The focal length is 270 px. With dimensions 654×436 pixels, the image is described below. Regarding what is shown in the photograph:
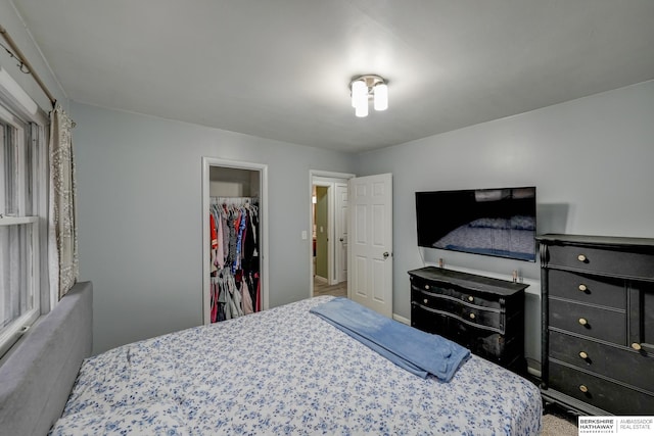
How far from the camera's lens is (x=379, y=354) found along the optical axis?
5.52ft

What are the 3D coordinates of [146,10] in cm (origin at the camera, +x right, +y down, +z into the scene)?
(-79, -91, 119)

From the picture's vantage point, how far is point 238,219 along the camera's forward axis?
11.4 feet

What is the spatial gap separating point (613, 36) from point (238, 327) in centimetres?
282

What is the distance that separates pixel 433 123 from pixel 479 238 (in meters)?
1.24

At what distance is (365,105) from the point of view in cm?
182

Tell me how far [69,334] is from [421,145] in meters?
3.48

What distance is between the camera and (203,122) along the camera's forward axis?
2.70 metres

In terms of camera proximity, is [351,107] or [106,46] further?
[351,107]

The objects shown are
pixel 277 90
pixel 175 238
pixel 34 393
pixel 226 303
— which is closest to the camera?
pixel 34 393

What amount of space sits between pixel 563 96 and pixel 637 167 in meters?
0.72

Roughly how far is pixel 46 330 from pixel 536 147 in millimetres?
3519

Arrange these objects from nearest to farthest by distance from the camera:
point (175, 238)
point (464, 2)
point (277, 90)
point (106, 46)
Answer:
point (464, 2) → point (106, 46) → point (277, 90) → point (175, 238)

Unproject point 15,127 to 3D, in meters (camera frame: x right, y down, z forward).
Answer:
(-1.58, -0.46, 1.38)

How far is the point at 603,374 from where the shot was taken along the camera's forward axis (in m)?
1.81

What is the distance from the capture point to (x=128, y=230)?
2441 mm

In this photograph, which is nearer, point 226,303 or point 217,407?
point 217,407

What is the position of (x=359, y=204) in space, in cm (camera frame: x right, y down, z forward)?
(47, -20, 400)

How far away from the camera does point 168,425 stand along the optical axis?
3.41ft

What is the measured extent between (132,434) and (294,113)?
2.31m

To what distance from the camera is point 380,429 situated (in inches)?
44.1

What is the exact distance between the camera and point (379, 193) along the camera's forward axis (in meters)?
3.70
